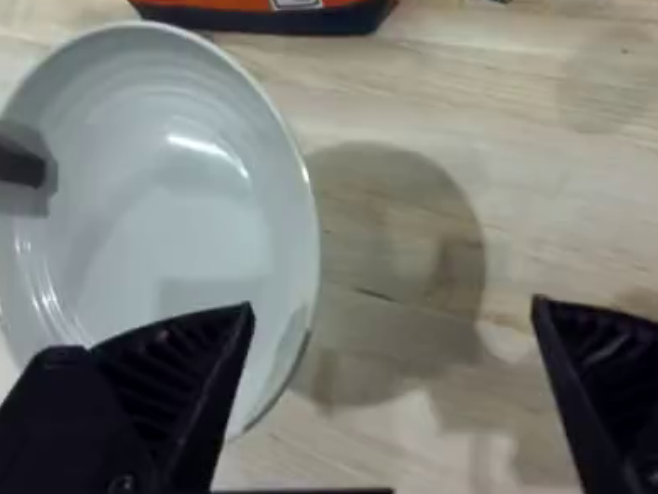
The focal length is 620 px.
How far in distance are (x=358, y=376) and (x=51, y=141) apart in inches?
9.24

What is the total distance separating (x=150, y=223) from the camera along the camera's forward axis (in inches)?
11.12

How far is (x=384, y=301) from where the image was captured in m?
0.419

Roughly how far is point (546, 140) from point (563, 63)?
0.053 m

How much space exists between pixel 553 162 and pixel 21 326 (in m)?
0.316

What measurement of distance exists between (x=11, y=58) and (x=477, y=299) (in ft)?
1.543

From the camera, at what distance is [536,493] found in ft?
1.194

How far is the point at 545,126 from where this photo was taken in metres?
0.399

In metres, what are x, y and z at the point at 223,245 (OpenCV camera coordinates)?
(-0.044, -0.001, 0.265)

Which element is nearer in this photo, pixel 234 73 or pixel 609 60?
pixel 234 73

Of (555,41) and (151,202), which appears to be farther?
(555,41)

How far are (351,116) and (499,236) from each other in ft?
0.459

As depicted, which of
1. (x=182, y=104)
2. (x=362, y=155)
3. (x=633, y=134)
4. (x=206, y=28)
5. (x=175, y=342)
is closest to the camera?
(x=175, y=342)

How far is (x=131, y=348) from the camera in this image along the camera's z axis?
0.168 m

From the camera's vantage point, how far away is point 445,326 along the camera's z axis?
401 mm

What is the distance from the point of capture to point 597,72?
39.2cm

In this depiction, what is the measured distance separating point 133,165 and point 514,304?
24.1 centimetres

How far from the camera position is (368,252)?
1.409 ft

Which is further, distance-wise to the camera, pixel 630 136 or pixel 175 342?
pixel 630 136

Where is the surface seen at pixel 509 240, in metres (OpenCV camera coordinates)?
(0.117, -0.004, 0.395)

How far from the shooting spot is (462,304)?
0.399 metres

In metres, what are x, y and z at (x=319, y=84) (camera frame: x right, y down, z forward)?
(-0.006, -0.121, 0.467)

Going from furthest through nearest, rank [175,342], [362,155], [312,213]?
1. [362,155]
2. [312,213]
3. [175,342]
